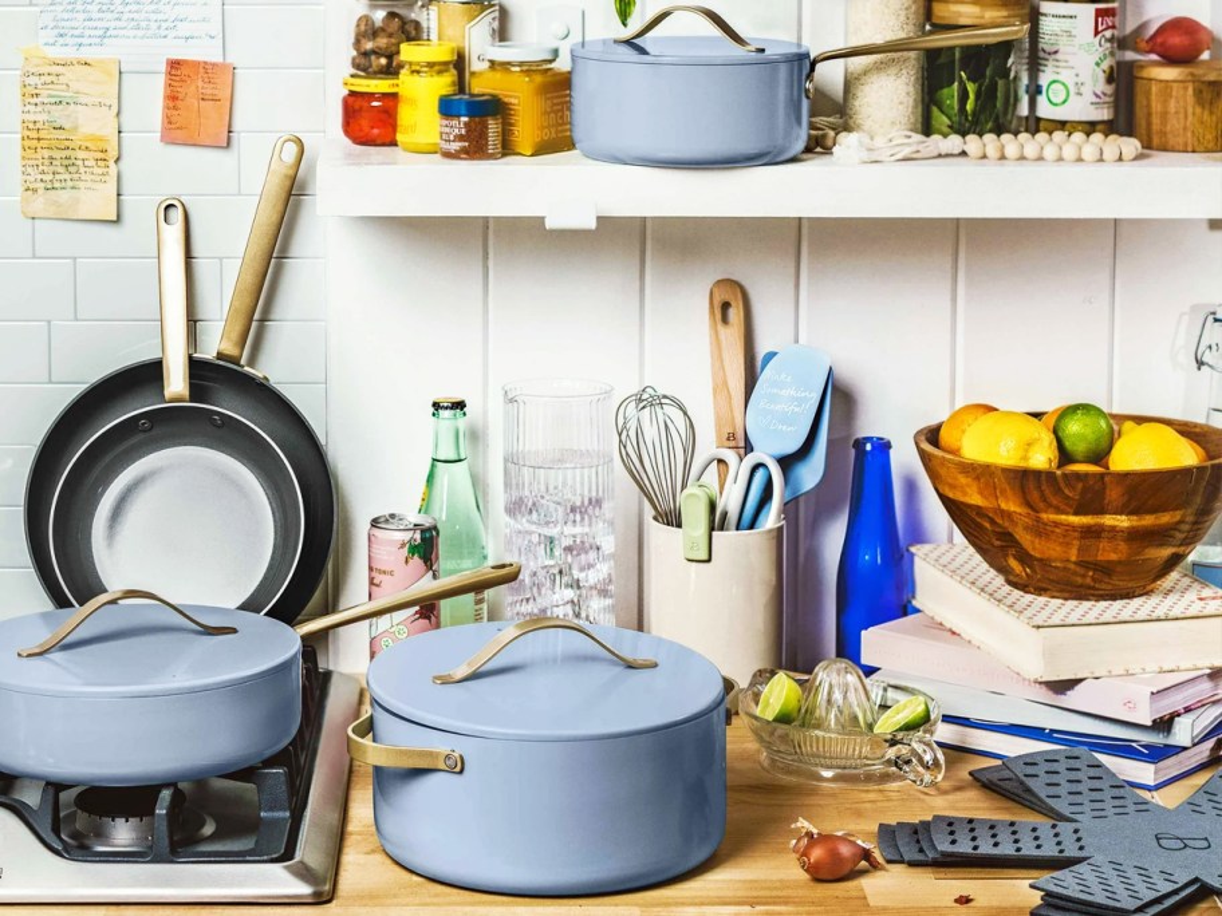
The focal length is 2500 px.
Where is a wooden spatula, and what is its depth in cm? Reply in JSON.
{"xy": [728, 366], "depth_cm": 224.8}
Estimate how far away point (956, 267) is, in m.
2.257
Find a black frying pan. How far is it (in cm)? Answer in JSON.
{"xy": [186, 470], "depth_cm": 226.1}
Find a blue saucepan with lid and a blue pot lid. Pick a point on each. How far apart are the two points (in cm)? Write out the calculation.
Blue saucepan with lid: at (547, 757), depth ≈ 180.4 cm
Blue pot lid: at (546, 684), depth ≈ 188.8 cm
Gap across the image ≈ 4.5 cm
Depth gap = 188.8 - 180.4 = 8.4 cm
Straight-line distance = √(gap across the image² + depth gap²) = √(4.5² + 8.4²) = 9.5 cm
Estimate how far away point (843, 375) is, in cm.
228.1
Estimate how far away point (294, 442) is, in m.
2.264
